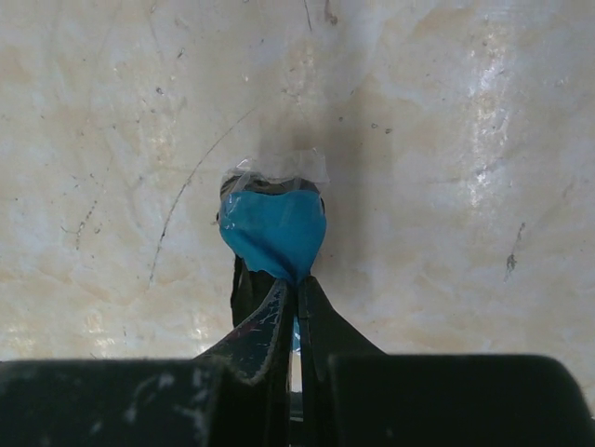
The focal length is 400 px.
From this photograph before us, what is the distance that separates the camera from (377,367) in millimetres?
33

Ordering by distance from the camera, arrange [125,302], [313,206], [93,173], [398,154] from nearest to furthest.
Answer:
[313,206] < [398,154] < [93,173] < [125,302]

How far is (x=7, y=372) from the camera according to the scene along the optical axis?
34 mm

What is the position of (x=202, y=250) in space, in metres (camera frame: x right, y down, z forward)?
(-0.045, 0.013, 0.193)

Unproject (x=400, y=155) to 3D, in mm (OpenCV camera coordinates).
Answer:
(40, -26, 157)

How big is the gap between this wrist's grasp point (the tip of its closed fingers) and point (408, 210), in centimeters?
5.5

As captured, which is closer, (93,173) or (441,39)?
(441,39)

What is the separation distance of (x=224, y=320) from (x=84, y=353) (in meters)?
0.096

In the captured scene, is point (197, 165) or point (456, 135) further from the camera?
point (197, 165)

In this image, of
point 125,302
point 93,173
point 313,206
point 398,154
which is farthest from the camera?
point 125,302

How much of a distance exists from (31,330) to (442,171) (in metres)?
0.242

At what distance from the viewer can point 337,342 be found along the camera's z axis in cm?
8.3

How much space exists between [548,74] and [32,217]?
0.234m

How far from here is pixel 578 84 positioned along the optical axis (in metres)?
0.135

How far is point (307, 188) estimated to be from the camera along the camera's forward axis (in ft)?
0.444

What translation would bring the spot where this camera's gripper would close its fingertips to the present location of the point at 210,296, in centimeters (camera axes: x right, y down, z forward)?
(-4.5, 1.5, 5.4)

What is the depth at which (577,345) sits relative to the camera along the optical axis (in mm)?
176

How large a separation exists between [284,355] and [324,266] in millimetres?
108

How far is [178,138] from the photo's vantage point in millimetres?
171

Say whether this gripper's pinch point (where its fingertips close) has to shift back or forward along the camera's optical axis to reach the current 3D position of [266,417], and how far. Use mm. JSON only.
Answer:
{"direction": "back", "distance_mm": 97}

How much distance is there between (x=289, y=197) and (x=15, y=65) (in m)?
0.136

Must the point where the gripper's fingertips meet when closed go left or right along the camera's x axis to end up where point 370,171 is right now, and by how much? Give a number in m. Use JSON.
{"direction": "right", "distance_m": 0.028}

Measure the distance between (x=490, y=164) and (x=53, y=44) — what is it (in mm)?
180

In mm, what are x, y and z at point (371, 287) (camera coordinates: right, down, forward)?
(34, 29, 184)

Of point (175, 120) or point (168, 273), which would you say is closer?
point (175, 120)

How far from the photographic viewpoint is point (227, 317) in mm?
207

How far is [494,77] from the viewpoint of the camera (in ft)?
0.456
